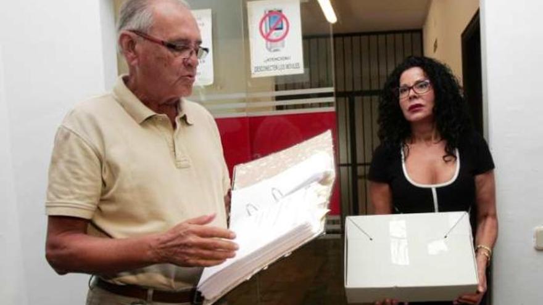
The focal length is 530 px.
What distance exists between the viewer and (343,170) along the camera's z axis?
7207 mm

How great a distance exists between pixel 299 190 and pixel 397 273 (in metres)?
0.50

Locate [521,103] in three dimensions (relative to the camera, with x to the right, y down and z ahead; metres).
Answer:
(0.99, -0.19, 2.09)

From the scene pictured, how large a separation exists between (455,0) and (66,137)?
12.2 feet

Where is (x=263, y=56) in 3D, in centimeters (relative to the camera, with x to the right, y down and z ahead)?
(-4, -47, 263)

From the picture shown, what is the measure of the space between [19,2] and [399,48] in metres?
6.22

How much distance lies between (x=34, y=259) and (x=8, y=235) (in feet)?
0.52

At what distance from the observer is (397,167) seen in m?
1.89

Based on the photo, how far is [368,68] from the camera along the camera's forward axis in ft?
25.0

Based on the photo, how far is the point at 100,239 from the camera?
3.74 feet

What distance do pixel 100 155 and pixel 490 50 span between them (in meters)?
1.60

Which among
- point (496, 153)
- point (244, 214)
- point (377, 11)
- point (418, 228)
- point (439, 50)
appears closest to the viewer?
point (244, 214)

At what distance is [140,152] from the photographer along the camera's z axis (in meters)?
1.23

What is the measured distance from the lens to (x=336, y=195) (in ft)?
8.88

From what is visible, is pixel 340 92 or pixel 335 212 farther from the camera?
pixel 340 92

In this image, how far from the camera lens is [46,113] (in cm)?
235

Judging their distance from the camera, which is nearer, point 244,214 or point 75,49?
point 244,214

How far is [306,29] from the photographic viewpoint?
2654 millimetres

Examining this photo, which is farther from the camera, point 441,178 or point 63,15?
point 63,15

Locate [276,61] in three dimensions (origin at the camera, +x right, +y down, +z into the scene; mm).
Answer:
(26, -451, 2621)

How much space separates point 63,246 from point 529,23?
187 centimetres

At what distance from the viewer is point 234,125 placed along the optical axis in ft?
8.85

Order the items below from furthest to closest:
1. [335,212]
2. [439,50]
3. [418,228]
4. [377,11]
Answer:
[377,11], [439,50], [335,212], [418,228]
